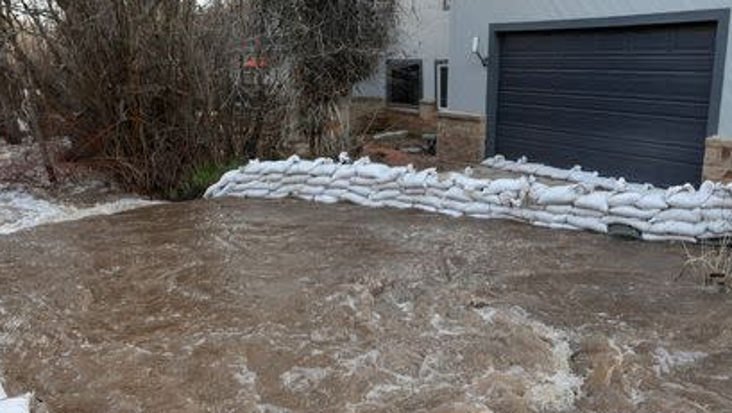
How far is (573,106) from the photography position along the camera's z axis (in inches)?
300

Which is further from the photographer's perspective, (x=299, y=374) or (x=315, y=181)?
(x=315, y=181)

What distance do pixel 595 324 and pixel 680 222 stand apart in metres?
1.87

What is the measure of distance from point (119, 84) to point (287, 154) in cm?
220

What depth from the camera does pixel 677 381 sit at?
2.87 metres

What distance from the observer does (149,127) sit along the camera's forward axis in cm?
713

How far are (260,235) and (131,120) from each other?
8.20 feet

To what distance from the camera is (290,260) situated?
4.90m

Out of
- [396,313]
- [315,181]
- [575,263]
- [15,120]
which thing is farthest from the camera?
[15,120]

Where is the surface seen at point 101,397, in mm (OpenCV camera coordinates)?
(-1212, 880, 2975)

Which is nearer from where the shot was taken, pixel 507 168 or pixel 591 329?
pixel 591 329

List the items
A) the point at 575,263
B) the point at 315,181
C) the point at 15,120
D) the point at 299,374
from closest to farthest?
the point at 299,374, the point at 575,263, the point at 315,181, the point at 15,120

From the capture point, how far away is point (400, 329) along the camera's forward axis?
11.7ft

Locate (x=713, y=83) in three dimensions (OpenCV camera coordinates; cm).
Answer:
(361, -128, 609)

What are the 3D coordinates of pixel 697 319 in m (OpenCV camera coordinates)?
(1.97, 0.66, 3.54)

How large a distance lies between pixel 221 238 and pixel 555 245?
114 inches

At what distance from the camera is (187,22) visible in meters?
6.85

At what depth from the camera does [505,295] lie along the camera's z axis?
401 centimetres

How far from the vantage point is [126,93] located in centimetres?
684

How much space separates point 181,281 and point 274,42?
163 inches

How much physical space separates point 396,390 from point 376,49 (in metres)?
6.13

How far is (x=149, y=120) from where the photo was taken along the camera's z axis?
7100mm
